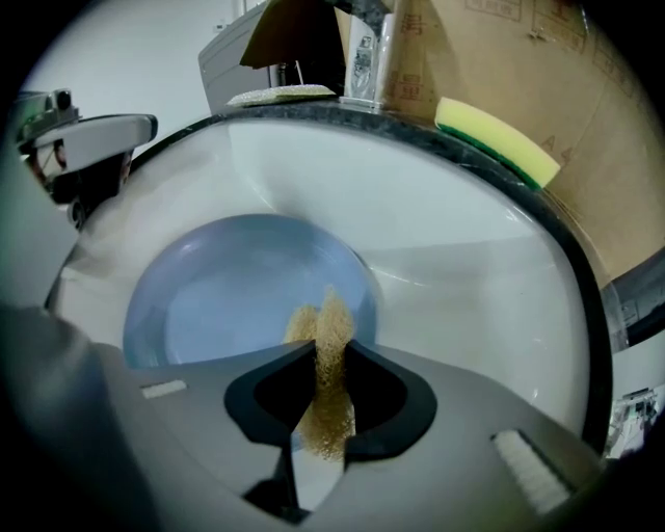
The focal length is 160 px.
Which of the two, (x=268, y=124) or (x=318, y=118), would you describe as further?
(x=268, y=124)

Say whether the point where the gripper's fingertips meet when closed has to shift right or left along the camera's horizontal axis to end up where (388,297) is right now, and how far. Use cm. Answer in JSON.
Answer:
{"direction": "right", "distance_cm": 6.5}

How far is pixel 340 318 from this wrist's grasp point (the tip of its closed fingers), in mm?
17

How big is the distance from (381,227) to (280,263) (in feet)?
0.426

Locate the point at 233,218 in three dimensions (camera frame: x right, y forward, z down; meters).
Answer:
(-0.139, 0.187, -0.060)

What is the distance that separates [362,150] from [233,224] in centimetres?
18.1

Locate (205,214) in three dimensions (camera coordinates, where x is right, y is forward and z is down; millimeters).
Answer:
(-193, 188, -71)

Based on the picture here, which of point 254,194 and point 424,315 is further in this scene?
point 254,194

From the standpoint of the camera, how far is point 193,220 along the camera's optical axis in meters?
0.177

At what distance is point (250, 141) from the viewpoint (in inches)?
6.82

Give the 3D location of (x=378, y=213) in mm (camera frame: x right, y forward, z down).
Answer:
(41, 142, -46)

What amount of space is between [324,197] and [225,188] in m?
0.175

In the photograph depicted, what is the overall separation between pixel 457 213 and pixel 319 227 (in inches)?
6.05

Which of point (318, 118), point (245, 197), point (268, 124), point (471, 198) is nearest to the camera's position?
point (471, 198)

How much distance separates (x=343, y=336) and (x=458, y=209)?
4.89 inches

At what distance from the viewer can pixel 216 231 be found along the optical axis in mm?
175

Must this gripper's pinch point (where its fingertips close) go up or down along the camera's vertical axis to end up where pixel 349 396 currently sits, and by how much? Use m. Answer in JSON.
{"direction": "down", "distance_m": 0.040}

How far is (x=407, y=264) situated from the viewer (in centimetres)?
15.3

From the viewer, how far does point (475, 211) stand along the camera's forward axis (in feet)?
0.287

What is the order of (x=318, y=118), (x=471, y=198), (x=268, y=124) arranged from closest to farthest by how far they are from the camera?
(x=471, y=198) → (x=318, y=118) → (x=268, y=124)

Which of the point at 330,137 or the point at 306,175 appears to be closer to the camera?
the point at 330,137

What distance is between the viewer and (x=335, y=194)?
0.159 meters

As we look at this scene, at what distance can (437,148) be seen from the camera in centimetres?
7.6

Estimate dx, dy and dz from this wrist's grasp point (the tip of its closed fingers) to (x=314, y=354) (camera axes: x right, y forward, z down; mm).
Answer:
(-6, -15, 6)

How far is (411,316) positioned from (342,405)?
106 mm

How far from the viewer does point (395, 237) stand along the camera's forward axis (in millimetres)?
146

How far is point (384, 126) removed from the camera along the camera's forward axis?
0.282 feet
